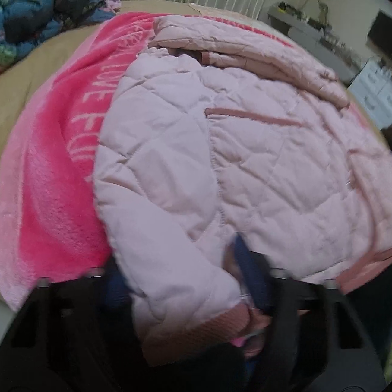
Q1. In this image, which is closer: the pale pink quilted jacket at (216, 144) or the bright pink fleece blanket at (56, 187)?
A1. bright pink fleece blanket

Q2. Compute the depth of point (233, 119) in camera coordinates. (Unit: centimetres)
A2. 15.8

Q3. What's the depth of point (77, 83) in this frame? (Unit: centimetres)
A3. 17.7

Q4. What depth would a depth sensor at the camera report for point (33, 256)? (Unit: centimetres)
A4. 8.9

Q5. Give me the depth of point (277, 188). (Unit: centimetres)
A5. 13.6

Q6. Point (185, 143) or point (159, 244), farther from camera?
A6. point (185, 143)

